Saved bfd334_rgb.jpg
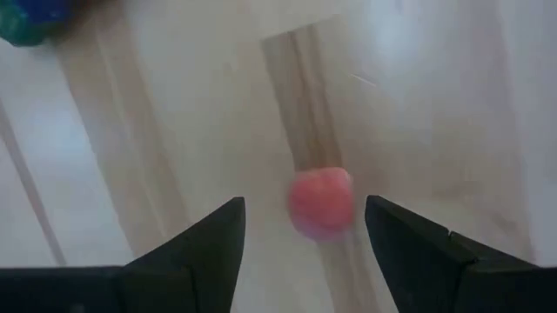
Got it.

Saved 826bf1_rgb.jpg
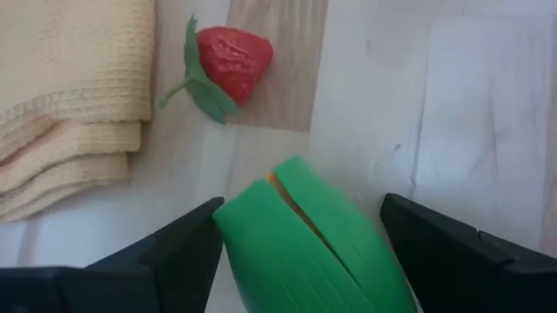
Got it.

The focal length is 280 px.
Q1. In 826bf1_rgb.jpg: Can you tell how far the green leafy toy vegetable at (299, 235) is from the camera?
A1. 79 mm

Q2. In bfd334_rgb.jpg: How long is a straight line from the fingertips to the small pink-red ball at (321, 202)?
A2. 14 mm

